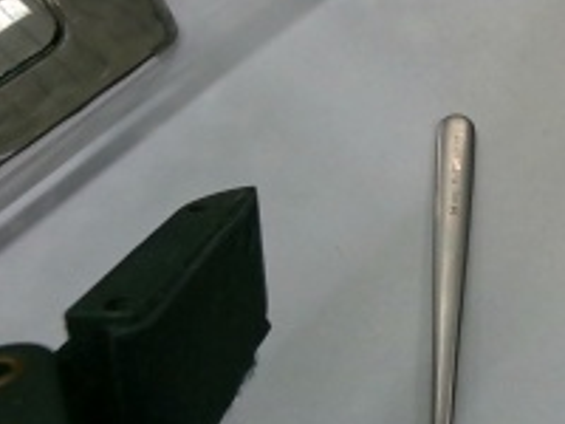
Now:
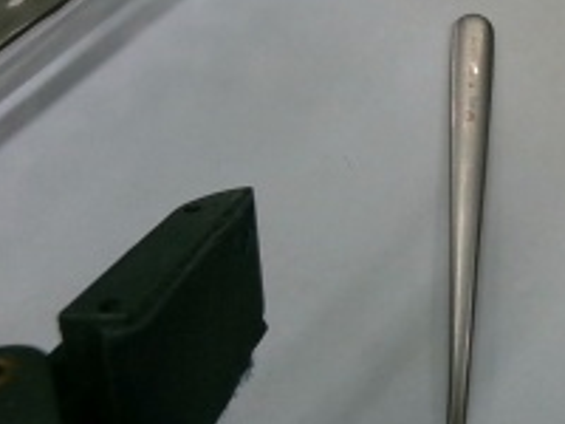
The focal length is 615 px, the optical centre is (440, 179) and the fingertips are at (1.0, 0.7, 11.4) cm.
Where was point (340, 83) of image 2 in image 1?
[334, 178]
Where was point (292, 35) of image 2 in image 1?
[291, 133]
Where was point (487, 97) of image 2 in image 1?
[468, 192]
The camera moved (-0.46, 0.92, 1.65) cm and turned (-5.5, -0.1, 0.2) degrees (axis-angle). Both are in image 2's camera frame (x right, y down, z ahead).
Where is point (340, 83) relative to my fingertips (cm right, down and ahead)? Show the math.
In image 1: (334, 178)
Lens distortion: small
Corrected for the turn = (334, 178) rotated by (5.5, 0.1, -0.2) degrees = (334, 119)
Shift in y = 119 − 83 = 36 px
Pixels from centre = 119 − 179 = -60 px
Depth = (focal length × move down − pixels from centre × move ahead) / shift = (615 × 0.92 − (-60) × 1.65) / 36 = (565.8 − (-99)) / 36 = 664.8 / 36 = 18.5 cm
Right of the camera = (x − centre x) × depth / focal length = (340 − 440) × 18.5 / 615 = -3.0 cm
Down from the camera = (y − centre y) × depth / focal length = (83 − 179) × 18.5 / 615 = -2.9 cm
Offset = (right, down, depth) − fingertips = (-3.0, -2.9, 18.5) − (1.0, 0.7, 11.4) = (-4.0, -3.6, 7.1) cm
Would the fingertips close on that exact spot? no
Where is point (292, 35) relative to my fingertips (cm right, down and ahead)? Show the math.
In image 1: (291, 133)
Lens distortion: small
Corrected for the turn = (291, 133) rotated by (5.5, 0.1, -0.2) degrees = (290, 74)
Shift in y = 74 − 35 = 39 px
Pixels from centre = 74 − 179 = -105 px
Depth = (focal length × move down − pixels from centre × move ahead) / shift = (615 × 0.92 − (-105) × 1.65) / 39 = (565.8 − (-173.25)) / 39 = 739.05 / 39 = 18.9 cm
Right of the camera = (x − centre x) × depth / focal length = (292 − 440) × 18.9 / 615 = -4.5 cm
Down from the camera = (y − centre y) × depth / focal length = (35 − 179) × 18.9 / 615 = -4.4 cm
Offset = (right, down, depth) − fingertips = (-4.5, -4.4, 18.9) − (1.0, 0.7, 11.4) = (-5.5, -5.1, 7.5) cm
Would the fingertips close on that exact spot? no
